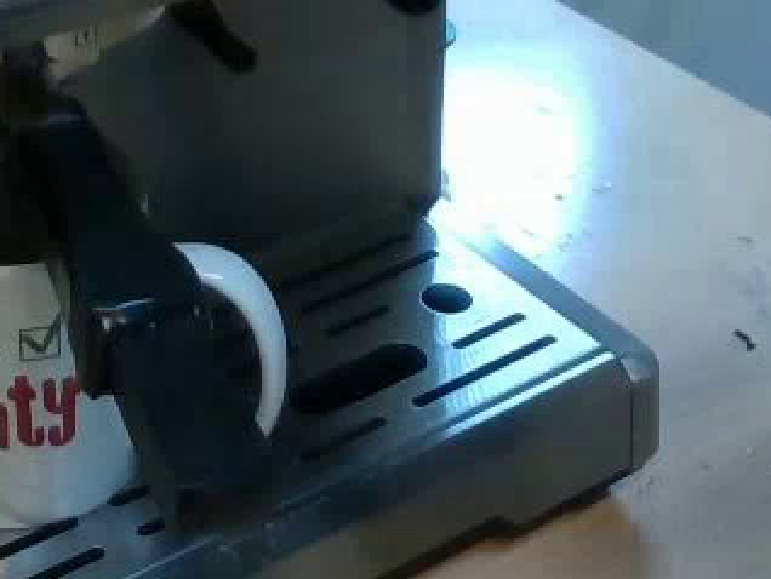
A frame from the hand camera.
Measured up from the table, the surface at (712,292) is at 0.0 cm.
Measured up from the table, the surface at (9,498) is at 7.0 cm.
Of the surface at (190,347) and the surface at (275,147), the surface at (190,347) is higher.
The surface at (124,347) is 19.2 cm above the table.
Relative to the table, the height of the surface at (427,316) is 5.5 cm.
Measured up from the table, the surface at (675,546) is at 0.0 cm.
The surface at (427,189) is 6.0 cm above the table.
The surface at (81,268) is 19.5 cm above the table.
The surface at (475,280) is 5.6 cm above the table.
